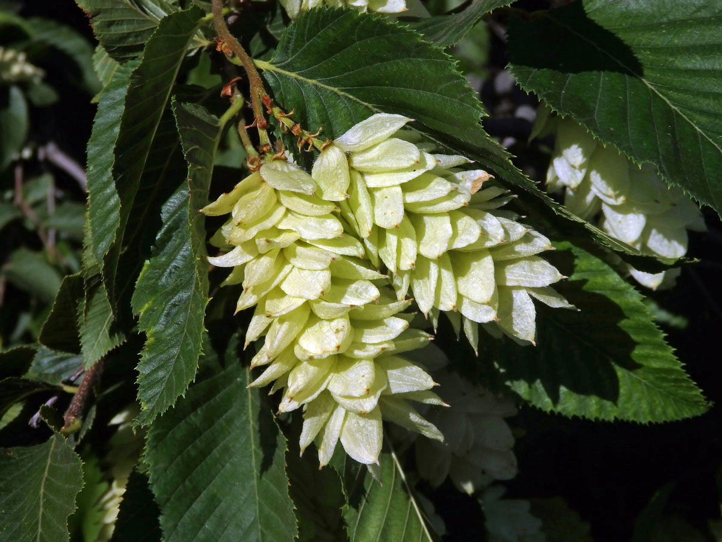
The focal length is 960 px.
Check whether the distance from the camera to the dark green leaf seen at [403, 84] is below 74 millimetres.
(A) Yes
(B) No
B
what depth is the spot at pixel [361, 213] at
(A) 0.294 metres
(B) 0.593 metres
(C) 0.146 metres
C
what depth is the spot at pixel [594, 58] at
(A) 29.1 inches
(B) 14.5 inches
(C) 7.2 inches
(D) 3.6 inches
C
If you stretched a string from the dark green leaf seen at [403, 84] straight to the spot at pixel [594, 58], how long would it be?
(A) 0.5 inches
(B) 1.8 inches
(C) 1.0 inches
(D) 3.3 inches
B
